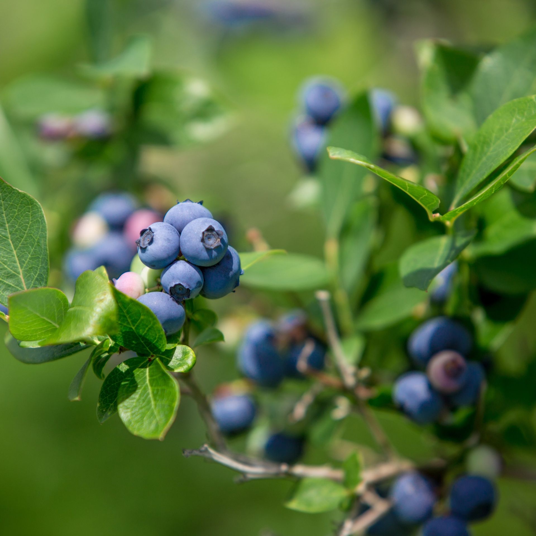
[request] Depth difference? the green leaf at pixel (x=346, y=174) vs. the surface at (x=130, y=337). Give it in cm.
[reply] 8 cm.
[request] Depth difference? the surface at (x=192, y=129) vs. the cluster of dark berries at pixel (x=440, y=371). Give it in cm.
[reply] 7 cm.
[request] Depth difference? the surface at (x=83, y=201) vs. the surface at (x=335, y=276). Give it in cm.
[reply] 6 cm.
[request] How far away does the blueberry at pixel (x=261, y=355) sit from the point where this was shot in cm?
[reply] 27 cm.
